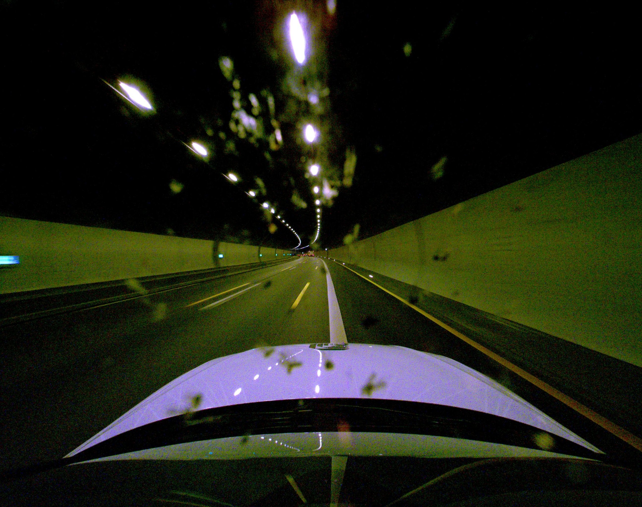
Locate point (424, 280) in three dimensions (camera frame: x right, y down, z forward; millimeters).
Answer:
(4193, 1192, 10211)

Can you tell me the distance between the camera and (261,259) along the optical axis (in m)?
48.7

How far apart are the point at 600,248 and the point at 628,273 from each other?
0.52 metres

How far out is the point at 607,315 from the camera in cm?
355

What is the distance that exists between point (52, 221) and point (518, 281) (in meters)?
17.6

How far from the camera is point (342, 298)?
27.3ft

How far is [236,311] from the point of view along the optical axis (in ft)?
21.2

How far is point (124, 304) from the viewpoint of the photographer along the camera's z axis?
7.50 m

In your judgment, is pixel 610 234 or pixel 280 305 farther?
pixel 280 305

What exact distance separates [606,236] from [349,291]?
7242 millimetres

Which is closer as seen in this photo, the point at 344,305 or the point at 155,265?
the point at 344,305

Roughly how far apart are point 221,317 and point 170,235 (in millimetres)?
16805

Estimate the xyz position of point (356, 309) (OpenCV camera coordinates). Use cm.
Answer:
(86, 158, 668)

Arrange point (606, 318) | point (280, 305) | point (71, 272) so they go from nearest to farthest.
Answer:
point (606, 318), point (280, 305), point (71, 272)

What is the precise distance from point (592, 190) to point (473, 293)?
3636 millimetres

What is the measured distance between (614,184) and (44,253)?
18251 mm

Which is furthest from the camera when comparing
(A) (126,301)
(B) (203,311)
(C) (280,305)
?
(A) (126,301)

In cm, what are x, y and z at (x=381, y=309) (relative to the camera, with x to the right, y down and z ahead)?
(156, 157, 666)

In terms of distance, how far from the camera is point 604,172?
3.53m

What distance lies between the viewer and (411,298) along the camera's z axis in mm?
7807

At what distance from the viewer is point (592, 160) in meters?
3.62

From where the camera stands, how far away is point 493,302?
19.4 feet
